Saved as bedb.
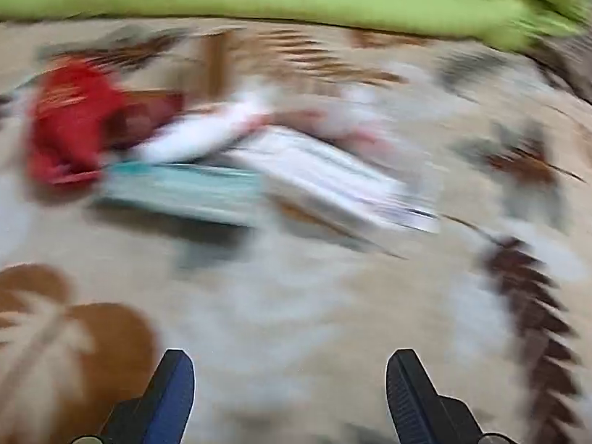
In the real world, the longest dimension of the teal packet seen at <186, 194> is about 8 centimeters.
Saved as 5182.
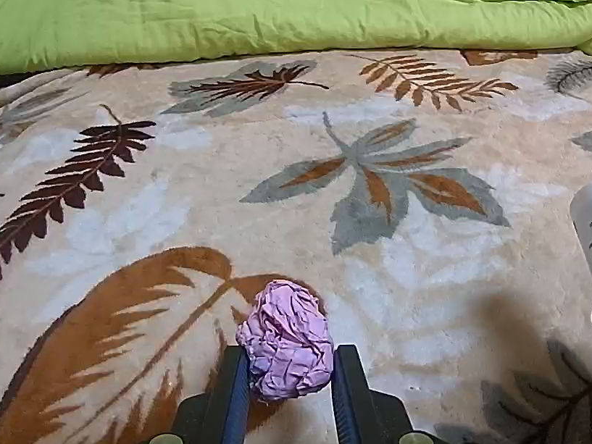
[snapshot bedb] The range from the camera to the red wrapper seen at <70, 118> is 21 centimeters.
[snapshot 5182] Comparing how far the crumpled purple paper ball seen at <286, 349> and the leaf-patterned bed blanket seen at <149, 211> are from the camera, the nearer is the crumpled purple paper ball.
